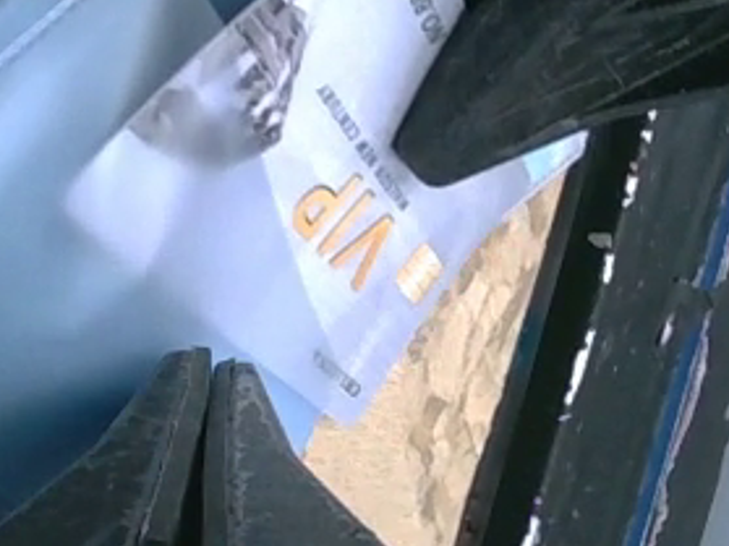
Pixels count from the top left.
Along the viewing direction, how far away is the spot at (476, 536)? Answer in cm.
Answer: 25.5 centimeters
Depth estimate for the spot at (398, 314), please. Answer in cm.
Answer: 18.2 centimeters
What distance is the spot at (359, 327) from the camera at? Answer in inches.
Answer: 6.9 inches
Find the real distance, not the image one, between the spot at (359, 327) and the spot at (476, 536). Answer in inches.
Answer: 3.8 inches
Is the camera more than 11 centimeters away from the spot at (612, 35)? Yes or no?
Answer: yes
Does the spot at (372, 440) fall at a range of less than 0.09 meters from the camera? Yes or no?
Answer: no
